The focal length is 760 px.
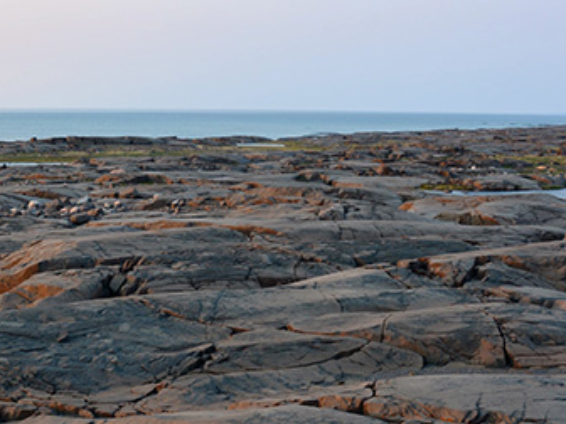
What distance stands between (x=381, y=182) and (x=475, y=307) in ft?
85.8

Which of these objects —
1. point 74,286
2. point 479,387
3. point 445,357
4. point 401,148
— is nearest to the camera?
point 479,387

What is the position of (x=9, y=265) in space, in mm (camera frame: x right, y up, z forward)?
(-6172, -1213, 16790)

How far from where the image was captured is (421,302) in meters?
13.3

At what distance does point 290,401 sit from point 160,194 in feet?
71.7

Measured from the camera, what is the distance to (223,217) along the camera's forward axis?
21.6 m

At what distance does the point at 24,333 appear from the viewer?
11.6 meters

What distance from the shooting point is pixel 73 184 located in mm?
38640

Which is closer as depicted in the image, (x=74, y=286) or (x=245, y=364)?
(x=245, y=364)

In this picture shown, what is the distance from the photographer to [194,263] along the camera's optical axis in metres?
15.6

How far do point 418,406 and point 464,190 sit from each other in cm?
2778

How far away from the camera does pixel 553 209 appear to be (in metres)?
26.2

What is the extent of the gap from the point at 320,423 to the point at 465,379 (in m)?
2.55

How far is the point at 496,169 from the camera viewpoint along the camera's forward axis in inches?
1937

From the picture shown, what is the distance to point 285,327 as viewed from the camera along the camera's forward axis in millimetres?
12292

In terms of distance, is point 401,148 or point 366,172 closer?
point 366,172

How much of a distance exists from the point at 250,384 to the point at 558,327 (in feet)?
16.3

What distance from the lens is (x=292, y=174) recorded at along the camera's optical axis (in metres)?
40.8

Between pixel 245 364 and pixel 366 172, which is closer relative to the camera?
pixel 245 364

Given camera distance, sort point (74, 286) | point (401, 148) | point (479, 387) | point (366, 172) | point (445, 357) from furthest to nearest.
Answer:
point (401, 148)
point (366, 172)
point (74, 286)
point (445, 357)
point (479, 387)

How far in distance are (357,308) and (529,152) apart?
58.0 metres

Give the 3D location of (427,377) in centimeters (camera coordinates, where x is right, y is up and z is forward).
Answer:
(192, -224, 1018)

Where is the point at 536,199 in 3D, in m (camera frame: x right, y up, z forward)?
(9.17, 0.40, 28.10)
